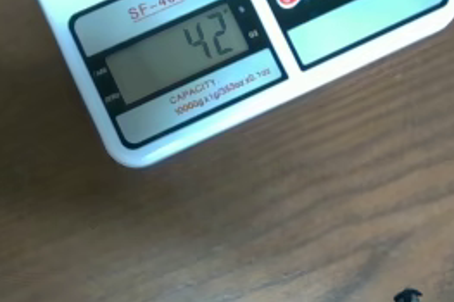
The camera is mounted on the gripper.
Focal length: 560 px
Looking at the picture, what's the actual width of the display at (197, 44)? A rough figure will do.

0.02 meters

How long does the display at (197, 44) measure from end to end? A rough figure will do.

0.05 meters

Along the viewing direction, how far away is the display at (197, 44)? A rough figure will do.

0.21 meters

